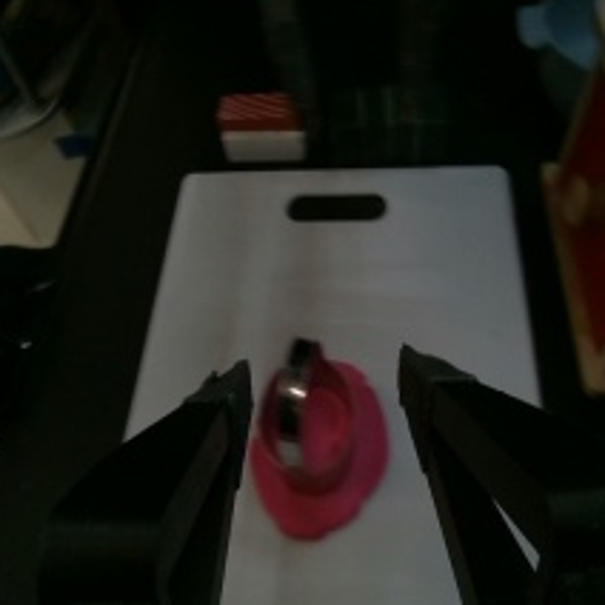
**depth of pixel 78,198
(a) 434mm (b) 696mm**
(a) 434mm

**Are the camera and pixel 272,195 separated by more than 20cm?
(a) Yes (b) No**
(a) Yes

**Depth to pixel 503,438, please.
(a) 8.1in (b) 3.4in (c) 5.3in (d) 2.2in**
(b) 3.4in

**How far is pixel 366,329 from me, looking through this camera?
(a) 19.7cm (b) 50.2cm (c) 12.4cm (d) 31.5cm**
(d) 31.5cm

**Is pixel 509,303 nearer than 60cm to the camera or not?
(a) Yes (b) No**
(a) Yes

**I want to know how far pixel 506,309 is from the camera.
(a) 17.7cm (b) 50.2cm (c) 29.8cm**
(c) 29.8cm

